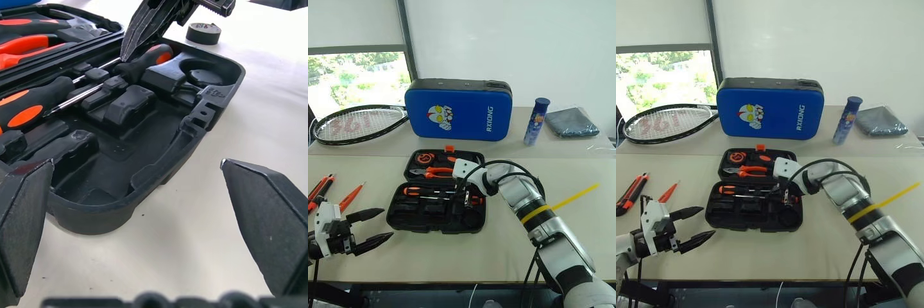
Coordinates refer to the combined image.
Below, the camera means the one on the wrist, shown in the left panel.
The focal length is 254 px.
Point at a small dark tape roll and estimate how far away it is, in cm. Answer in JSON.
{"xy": [203, 33], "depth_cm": 38.2}
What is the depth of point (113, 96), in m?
0.22
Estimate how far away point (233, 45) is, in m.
0.39
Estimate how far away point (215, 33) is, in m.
0.38
